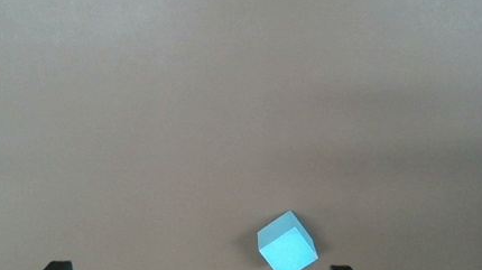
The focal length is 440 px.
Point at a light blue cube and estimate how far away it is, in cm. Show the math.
Position in the image: (286, 244)
Edges: (270, 223), (302, 269)
Apparent size = √((302 - 270)² + (269 - 223)²) = 56 px
Physical size ≈ 7.8 cm
Depth = focal length · physical size / apparent size = 440 · 7.8 / 56 = 61.3 cm
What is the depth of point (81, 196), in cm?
65.2
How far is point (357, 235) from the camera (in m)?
0.657
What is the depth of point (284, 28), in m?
0.599
